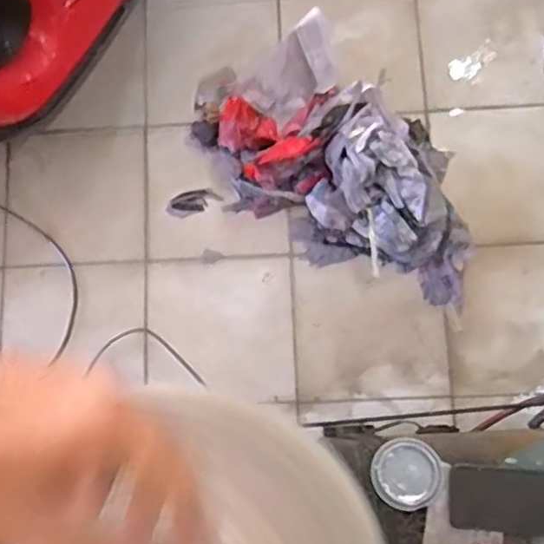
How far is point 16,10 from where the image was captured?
0.952 m

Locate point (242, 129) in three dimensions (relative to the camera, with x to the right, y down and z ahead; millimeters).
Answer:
(-58, -276, 1268)

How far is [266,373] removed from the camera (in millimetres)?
1257

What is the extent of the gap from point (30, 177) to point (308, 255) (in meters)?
0.597

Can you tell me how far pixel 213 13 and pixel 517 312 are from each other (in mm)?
928

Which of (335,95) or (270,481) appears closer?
(270,481)

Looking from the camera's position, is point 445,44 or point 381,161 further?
point 445,44

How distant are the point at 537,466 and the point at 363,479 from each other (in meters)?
0.227

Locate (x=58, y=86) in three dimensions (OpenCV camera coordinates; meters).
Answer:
(-0.340, -0.294, 1.030)

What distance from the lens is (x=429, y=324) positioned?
126.2 centimetres

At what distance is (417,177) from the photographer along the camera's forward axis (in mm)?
1203

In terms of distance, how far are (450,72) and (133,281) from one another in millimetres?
800

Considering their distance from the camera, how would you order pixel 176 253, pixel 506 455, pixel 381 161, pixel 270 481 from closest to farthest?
1. pixel 270 481
2. pixel 506 455
3. pixel 381 161
4. pixel 176 253

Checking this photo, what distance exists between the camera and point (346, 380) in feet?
4.084

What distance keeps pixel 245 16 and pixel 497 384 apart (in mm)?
962

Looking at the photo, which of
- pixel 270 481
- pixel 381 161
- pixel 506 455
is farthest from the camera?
pixel 381 161

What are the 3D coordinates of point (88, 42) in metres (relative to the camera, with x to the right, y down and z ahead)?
(-0.297, -0.369, 1.052)

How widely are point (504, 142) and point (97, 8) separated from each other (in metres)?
0.837

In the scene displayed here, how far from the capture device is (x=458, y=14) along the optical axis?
4.733ft

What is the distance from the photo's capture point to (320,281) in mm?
1298

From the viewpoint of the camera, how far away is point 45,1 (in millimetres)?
966

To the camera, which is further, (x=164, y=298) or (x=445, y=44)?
(x=445, y=44)

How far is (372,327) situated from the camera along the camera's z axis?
1.273 m
